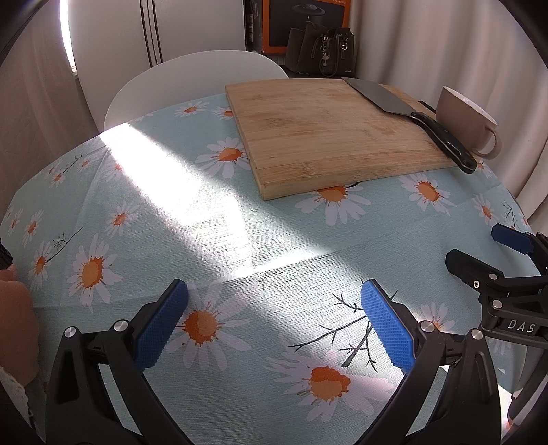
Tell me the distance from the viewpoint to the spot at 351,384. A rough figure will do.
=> 3 in
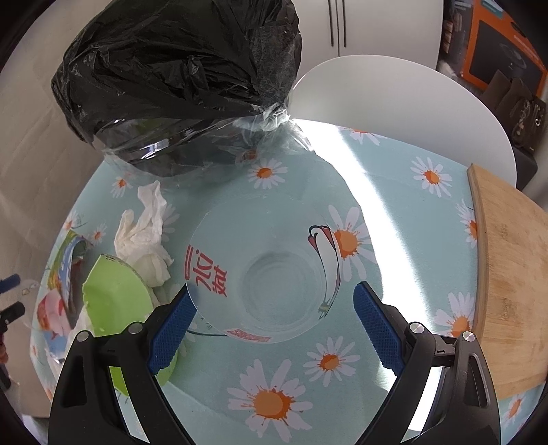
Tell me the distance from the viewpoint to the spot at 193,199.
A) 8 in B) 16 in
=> A)
